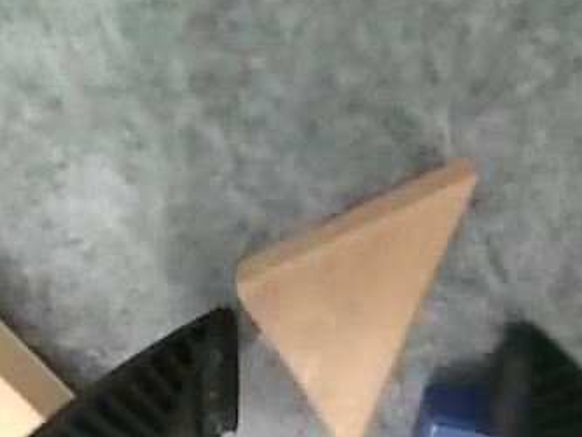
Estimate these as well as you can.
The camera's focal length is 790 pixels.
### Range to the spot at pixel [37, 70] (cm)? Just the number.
10.3

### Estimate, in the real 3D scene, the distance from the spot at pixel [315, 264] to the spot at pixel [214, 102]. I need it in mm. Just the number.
26

